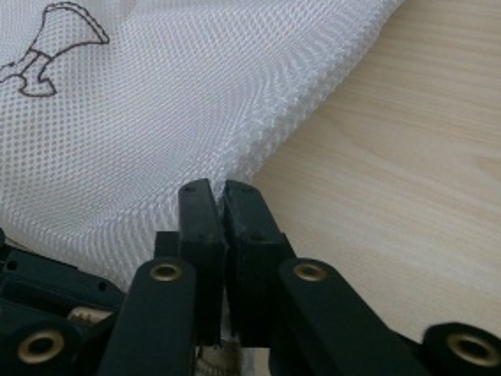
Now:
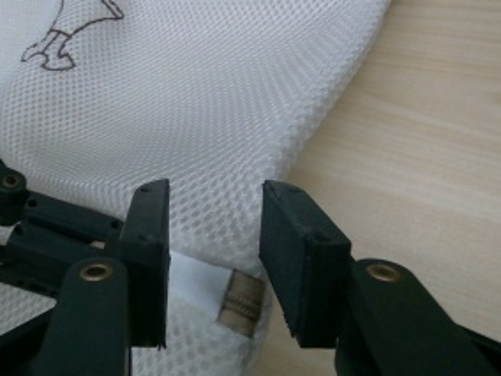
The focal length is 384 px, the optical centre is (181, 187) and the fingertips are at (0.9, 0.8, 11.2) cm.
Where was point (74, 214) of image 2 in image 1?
[59, 276]
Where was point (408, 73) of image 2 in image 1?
[396, 127]
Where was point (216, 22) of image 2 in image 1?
[203, 45]
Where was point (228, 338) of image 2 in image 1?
out of view
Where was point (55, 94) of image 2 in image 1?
[34, 124]
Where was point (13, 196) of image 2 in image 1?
out of view
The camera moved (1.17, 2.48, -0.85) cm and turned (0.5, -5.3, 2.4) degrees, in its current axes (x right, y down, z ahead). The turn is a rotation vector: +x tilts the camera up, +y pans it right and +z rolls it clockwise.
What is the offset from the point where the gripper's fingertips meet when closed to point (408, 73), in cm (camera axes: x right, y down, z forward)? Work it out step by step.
Match in image 1: (396, 127)
Lens distortion: small
Without the rotation = (396, 127) rotated by (-0.5, 5.3, -2.4) degrees = (442, 117)
Disparity in y = 117 - 73 = 44 px
Pixels from centre = 117 - 187 = -70 px
Depth = (focal length * move down - pixels from centre * move ahead) / disparity = (384 * 2.48 - (-70) * (-0.85)) / 44 = (952.32 - 59.5) / 44 = 892.82 / 44 = 20.3 cm
Right of the camera = (x - centre x) * depth / focal length = (408 - 181) * 20.3 / 384 = 12.0 cm
Down from the camera = (y - centre y) * depth / focal length = (73 - 187) * 20.3 / 384 = -6.0 cm
Offset = (right, down, depth) - fingertips = (12.0, -6.0, 20.3) - (0.9, 0.8, 11.2) = (11.1, -6.8, 9.1) cm
Would closing now pinch that exact spot? no
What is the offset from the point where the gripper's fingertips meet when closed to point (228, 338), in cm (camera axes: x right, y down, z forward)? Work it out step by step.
Match in image 1: out of view, so can't triangulate
Estimated depth: about 10.0 cm
Right of the camera = (x - centre x) * depth / focal length = (228 - 181) * 10.0 / 384 = 1.2 cm
Down from the camera = (y - centre y) * depth / focal length = (338 - 187) * 10.0 / 384 = 3.9 cm
Offset = (right, down, depth) - fingertips = (1.2, 3.9, 10.0) - (0.9, 0.8, 11.2) = (0.3, 3.1, -1.2) cm
Would closing now pinch that exact spot? no
